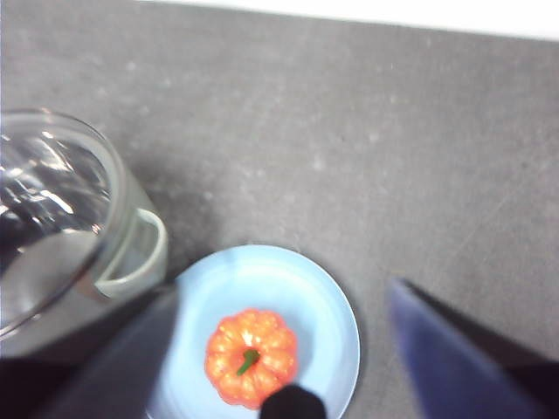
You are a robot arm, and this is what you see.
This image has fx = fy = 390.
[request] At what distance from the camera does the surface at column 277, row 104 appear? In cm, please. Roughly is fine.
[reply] 58
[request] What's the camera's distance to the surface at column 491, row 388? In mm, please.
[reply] 79
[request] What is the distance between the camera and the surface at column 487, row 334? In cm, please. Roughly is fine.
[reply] 9
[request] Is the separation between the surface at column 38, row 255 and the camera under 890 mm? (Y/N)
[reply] Y
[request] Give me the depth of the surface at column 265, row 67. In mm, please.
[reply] 629
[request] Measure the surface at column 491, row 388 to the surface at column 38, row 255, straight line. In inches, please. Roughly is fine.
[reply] 19
